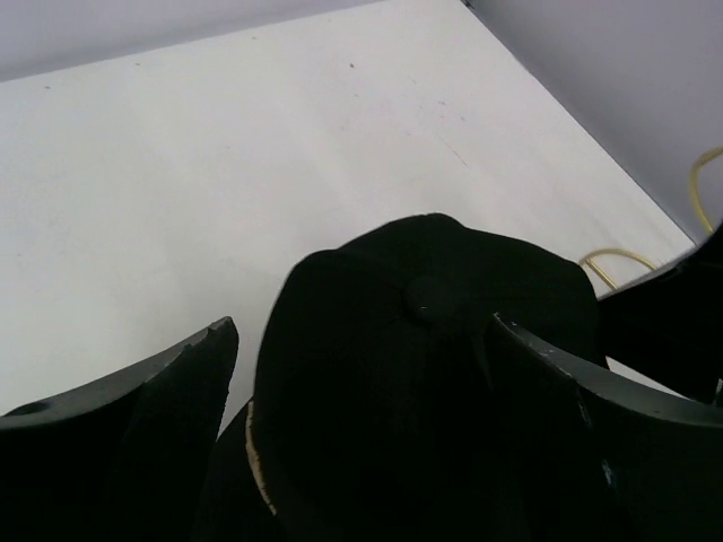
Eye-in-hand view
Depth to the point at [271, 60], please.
24 inches
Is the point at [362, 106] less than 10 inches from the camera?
no
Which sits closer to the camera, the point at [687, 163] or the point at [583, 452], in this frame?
the point at [583, 452]
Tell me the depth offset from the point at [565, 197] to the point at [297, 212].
-3 inches
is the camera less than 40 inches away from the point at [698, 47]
yes
